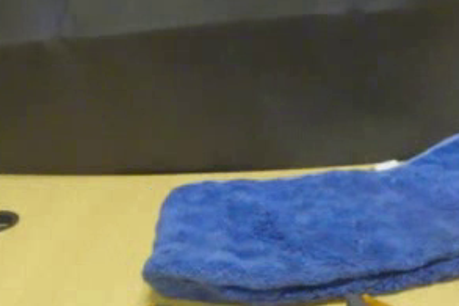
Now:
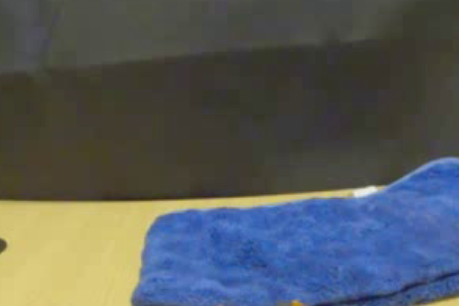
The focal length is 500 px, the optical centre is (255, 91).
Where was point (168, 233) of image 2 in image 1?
[184, 204]
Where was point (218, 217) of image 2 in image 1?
[235, 189]
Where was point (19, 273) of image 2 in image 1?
[30, 247]
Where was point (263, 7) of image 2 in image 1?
out of view
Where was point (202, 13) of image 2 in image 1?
out of view
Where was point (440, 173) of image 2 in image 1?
out of view
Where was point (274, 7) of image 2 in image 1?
out of view
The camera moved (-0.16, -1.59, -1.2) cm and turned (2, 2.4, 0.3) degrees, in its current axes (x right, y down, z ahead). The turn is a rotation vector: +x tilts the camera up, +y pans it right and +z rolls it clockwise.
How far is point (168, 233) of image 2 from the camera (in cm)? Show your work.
Same point in image 1: (184, 204)
Lens distortion: too large to triangulate
Depth ≈ 41.8 cm
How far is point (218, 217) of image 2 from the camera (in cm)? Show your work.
Same point in image 1: (235, 189)
Lens distortion: too large to triangulate
Depth ≈ 43.1 cm
